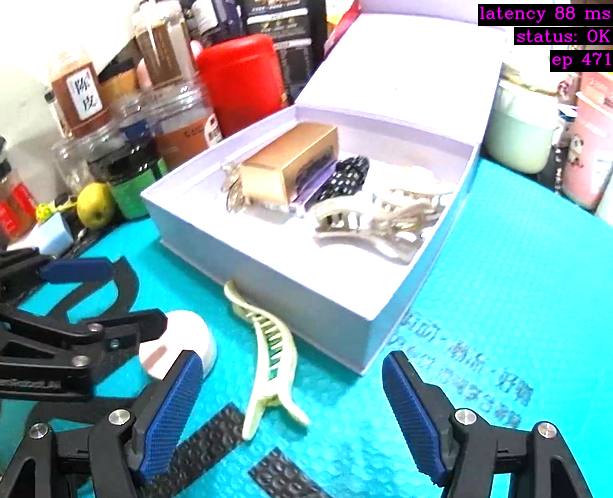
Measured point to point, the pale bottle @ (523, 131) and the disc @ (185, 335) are 400 mm apart.
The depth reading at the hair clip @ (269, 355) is 169 mm.
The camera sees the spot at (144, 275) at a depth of 249 mm.
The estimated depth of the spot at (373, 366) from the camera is 172 mm.
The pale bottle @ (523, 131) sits 278 mm from the camera.
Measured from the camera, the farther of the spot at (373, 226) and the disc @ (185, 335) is the spot at (373, 226).
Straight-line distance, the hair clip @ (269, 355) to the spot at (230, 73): 309 mm.
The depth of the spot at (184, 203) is 280 mm.
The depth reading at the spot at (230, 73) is 309 mm.
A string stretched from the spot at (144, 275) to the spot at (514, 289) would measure 311 mm.
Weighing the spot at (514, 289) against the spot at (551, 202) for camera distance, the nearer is the spot at (514, 289).
